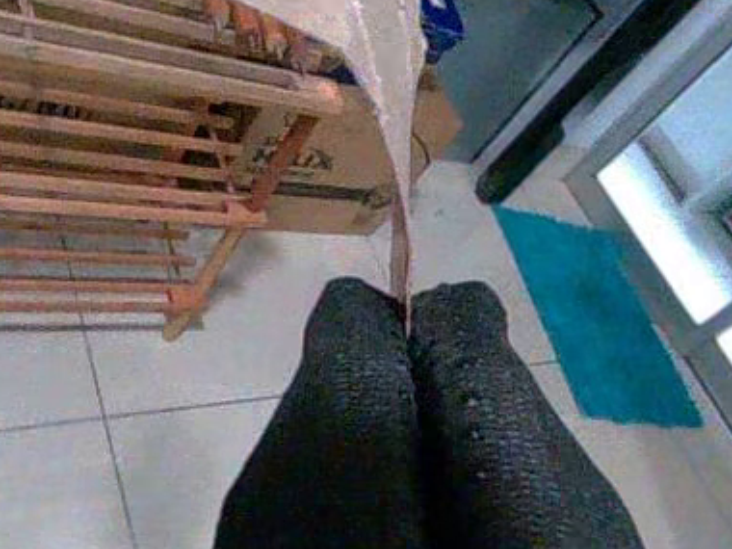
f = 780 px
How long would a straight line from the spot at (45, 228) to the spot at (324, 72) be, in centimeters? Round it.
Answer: 42 cm.
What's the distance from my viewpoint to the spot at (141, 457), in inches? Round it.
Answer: 36 in.
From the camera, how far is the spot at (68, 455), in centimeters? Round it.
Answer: 88 cm.
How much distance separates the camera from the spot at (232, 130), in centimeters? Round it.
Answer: 101 cm.
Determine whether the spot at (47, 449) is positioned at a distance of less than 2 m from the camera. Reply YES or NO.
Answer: YES.
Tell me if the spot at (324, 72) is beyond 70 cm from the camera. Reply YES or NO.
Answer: YES.
